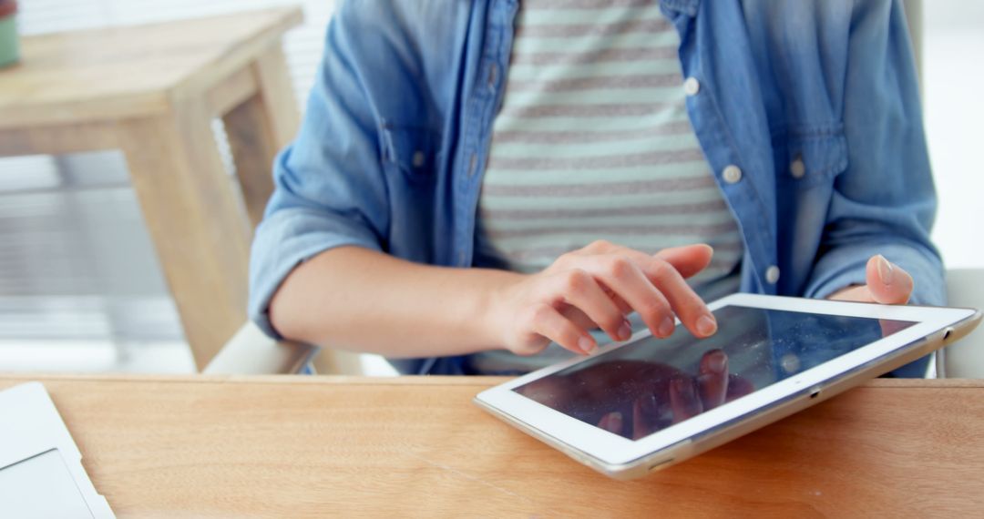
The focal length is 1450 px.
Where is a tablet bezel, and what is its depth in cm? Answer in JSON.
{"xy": [735, 408], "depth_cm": 78.5}
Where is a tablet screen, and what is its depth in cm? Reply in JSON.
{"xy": [700, 368], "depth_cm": 85.1}
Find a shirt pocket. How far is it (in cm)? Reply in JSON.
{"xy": [810, 156], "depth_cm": 109.3}
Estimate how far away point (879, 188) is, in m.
1.097
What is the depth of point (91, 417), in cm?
92.7
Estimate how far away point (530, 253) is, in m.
1.155
